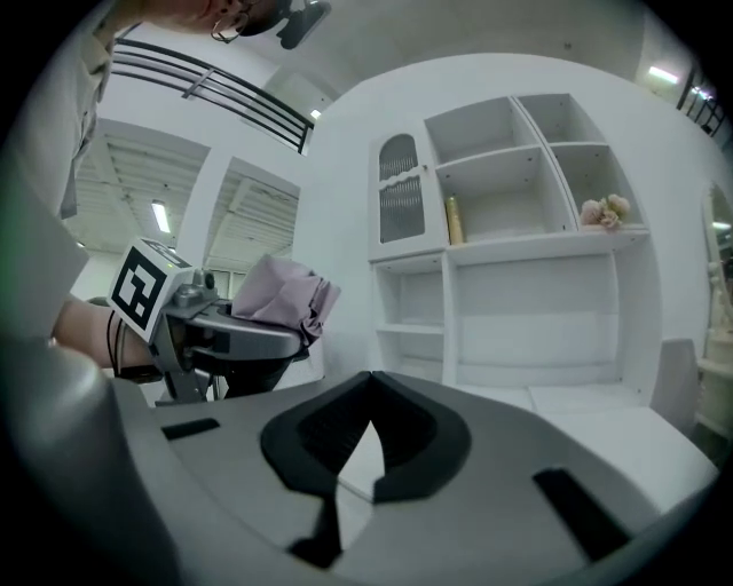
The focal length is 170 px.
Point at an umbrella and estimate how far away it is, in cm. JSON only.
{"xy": [281, 292], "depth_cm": 14.1}
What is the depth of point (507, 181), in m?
0.506
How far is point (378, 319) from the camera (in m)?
0.657
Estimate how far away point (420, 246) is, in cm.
53.8
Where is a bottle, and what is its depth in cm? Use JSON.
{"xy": [455, 221], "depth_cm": 55.7}
